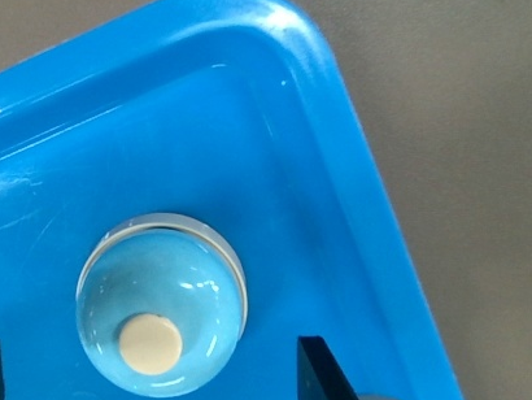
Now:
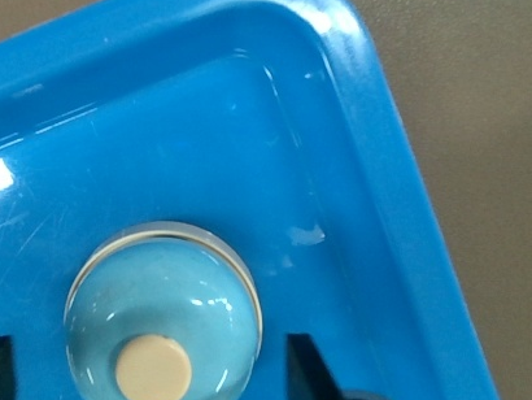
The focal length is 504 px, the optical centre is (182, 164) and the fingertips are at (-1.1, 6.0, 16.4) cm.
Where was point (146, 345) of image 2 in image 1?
[143, 323]
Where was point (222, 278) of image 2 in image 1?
[209, 263]
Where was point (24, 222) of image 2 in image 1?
[38, 216]
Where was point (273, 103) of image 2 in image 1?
[251, 106]
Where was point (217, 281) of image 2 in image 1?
[205, 266]
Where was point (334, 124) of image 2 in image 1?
[302, 127]
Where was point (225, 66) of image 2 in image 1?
[208, 76]
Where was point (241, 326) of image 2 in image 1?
[227, 303]
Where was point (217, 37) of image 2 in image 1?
[199, 52]
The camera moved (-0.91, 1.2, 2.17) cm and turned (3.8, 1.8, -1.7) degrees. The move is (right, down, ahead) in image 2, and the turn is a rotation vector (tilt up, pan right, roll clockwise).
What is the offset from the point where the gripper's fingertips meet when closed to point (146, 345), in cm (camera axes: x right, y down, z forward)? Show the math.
Match in image 1: (143, 323)
Lens distortion: small
Without the rotation = (143, 323) rotated by (-3.8, -1.8, 1.7) degrees = (121, 360)
Disparity in x = 121 − 146 = -25 px
Pixels from centre = 121 − 182 = -61 px
Depth = (focal length × move right − pixels from centre × move ahead) / disparity = (504 × (-0.91) − (-61) × 2.17) / (-25) = (-458.64 − (-132.37)) / (-25) = -326.27 / (-25) = 13.1 cm
Right of the camera = (x − centre x) × depth / focal length = (146 − 182) × 13.1 / 504 = -0.9 cm
Down from the camera = (y − centre y) × depth / focal length = (345 − 164) × 13.1 / 504 = 4.7 cm
From the fingertips = (right, down, depth) − fingertips = (-0.9, 4.7, 13.1) − (-1.1, 6.0, 16.4) = (0.2, -1.3, -3.3) cm
Would the fingertips close on that exact spot? maybe
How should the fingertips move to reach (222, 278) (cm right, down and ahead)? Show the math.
Match in image 1: (209, 263)
Lens distortion: small
Without the rotation = (209, 263) rotated by (-3.8, -1.8, 1.7) degrees = (190, 299)
Disparity in x = 190 − 222 = -32 px
Pixels from centre = 190 − 182 = 8 px
Depth = (focal length × move right − pixels from centre × move ahead) / disparity = (504 × (-0.91) − 8 × 2.17) / (-32) = (-458.64 − 17.36) / (-32) = -476 / (-32) = 14.9 cm
Right of the camera = (x − centre x) × depth / focal length = (222 − 182) × 14.9 / 504 = 1.2 cm
Down from the camera = (y − centre y) × depth / focal length = (278 − 164) × 14.9 / 504 = 3.4 cm
From the fingertips = (right, down, depth) − fingertips = (1.2, 3.4, 14.9) − (-1.1, 6.0, 16.4) = (2.3, -2.6, -1.5) cm
Would the fingertips close on that exact spot? no
